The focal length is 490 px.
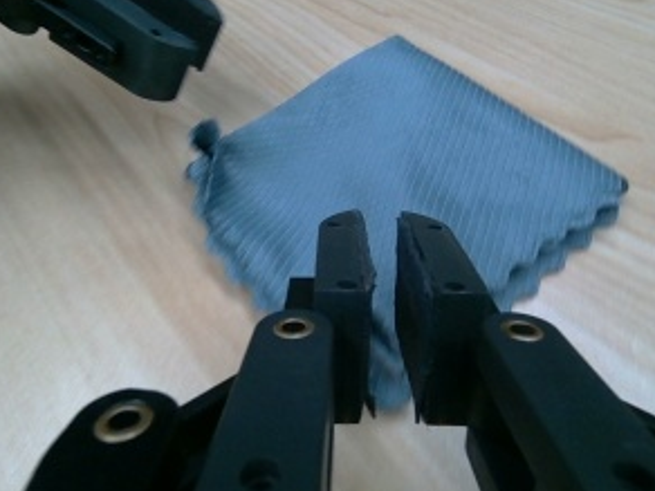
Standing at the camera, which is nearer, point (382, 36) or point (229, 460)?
point (229, 460)

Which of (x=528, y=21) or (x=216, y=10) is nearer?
(x=216, y=10)

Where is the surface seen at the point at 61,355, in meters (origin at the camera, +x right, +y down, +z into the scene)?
(-0.083, 0.035, 0.155)

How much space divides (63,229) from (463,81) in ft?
0.567

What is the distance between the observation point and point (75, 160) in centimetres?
21.0

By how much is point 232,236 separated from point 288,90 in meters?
0.085

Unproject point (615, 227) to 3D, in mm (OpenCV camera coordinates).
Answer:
(97, -6, 161)

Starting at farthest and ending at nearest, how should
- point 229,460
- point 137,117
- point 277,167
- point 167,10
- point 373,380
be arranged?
1. point 137,117
2. point 277,167
3. point 167,10
4. point 373,380
5. point 229,460

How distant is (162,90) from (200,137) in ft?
0.140

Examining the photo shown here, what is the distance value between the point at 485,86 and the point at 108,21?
0.493ft

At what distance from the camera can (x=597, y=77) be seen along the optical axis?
208 mm

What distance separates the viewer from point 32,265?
0.178 m

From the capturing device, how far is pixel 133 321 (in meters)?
0.160

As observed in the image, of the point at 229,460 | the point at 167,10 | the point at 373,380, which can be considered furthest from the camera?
the point at 167,10

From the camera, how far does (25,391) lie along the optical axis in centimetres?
14.9

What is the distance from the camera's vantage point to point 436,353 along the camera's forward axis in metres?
0.073

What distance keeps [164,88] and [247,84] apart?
0.081m

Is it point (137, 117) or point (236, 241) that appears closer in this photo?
point (236, 241)

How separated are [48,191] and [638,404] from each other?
0.219 m

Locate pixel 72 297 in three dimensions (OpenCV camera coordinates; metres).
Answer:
(-0.087, 0.018, 0.168)

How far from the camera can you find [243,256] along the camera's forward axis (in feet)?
0.550

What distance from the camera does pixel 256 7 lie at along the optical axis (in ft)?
0.894

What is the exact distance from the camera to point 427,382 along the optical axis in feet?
0.247
